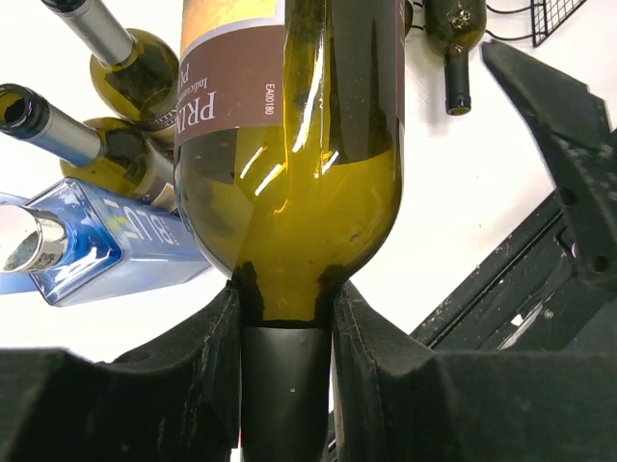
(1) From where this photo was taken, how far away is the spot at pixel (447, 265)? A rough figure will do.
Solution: I'd estimate 50 cm.
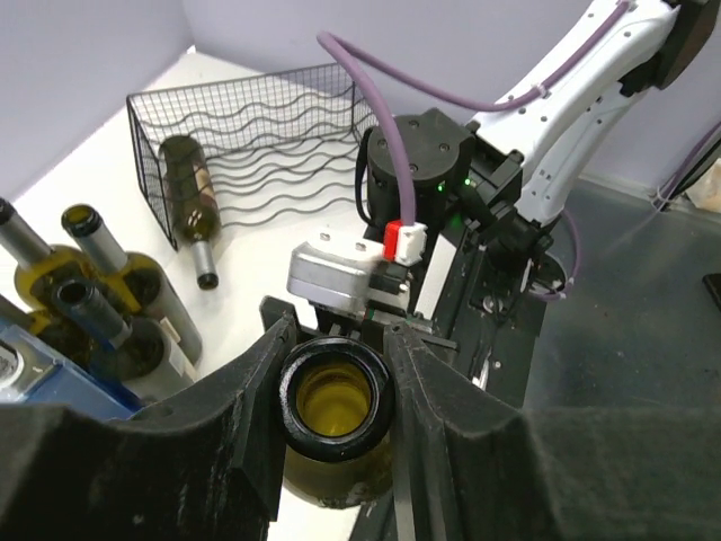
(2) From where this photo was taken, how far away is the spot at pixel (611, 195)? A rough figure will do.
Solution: I'd estimate 83 cm.
